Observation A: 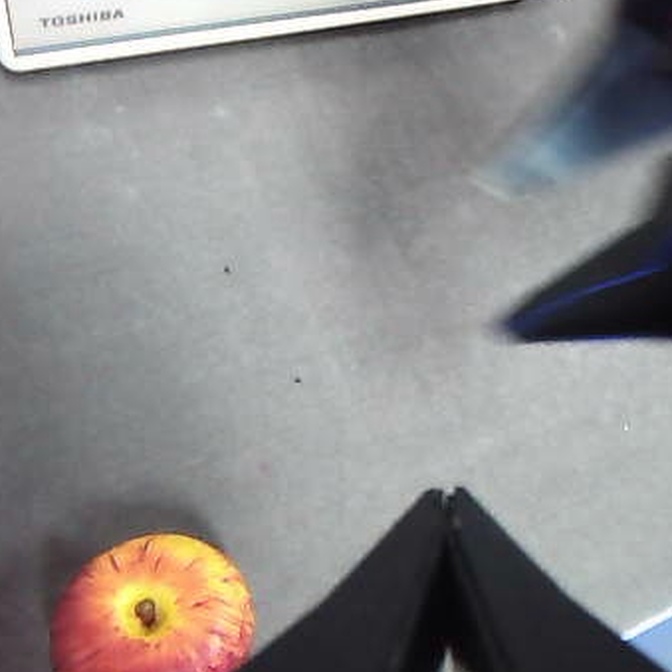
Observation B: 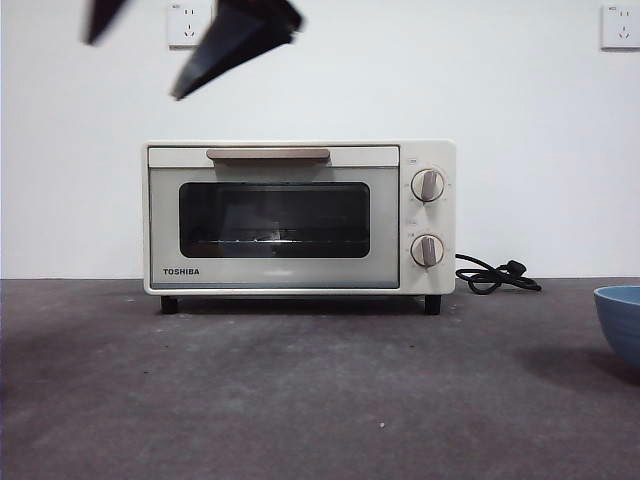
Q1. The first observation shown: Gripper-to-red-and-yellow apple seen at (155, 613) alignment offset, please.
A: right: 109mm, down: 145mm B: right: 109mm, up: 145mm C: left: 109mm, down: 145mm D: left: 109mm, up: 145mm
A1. C

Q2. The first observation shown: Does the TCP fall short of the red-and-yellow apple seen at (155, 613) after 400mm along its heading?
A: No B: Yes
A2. A

